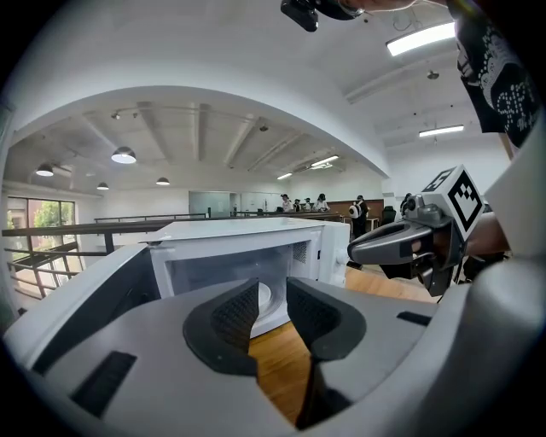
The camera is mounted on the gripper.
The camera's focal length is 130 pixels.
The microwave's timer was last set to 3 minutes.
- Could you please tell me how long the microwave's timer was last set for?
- 3 minutes
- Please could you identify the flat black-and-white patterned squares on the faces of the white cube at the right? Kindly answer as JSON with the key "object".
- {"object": "fiducial markers"}
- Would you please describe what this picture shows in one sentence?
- A fisheye view from a gripper with two dark jaws shows an open white microwave on a wooden surface, with another hand-held device to the right and a bright, high-ceilinged room with people in the background.
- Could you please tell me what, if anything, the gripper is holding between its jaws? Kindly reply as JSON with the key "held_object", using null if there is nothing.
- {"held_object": null}
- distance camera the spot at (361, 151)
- ~2.08 m
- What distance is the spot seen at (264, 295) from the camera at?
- ~0.26 m
